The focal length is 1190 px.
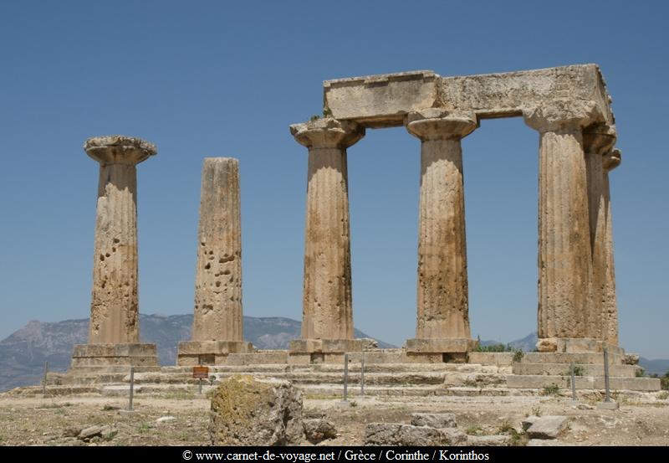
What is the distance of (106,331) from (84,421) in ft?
45.2

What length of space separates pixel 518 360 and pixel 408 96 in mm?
9563

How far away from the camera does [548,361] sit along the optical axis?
3297cm

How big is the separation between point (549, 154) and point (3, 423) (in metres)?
17.7

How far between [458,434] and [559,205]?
15.1 metres

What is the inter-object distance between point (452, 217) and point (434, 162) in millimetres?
1893

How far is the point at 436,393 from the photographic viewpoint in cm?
3206

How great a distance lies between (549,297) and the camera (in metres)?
35.0

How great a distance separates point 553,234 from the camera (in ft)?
116

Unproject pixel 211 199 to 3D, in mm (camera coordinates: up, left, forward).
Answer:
(1110, 4308, 41562)

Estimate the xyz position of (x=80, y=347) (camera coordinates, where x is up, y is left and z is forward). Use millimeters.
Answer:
(-3909, 8597, 40312)

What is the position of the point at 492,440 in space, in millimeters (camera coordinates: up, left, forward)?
(-3848, -2917, 21906)

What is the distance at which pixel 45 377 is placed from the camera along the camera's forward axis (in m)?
36.4

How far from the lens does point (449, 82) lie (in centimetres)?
3812

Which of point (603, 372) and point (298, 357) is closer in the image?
point (603, 372)

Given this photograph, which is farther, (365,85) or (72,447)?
(365,85)

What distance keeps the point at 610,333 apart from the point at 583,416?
53.6 ft

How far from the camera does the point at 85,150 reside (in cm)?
4191

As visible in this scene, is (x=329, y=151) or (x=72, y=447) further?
(x=329, y=151)

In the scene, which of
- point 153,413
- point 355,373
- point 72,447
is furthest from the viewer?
point 355,373

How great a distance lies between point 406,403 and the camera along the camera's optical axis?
98.1 ft

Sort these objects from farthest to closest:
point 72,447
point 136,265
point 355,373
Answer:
point 136,265 > point 355,373 > point 72,447

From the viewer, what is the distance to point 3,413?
29750 millimetres
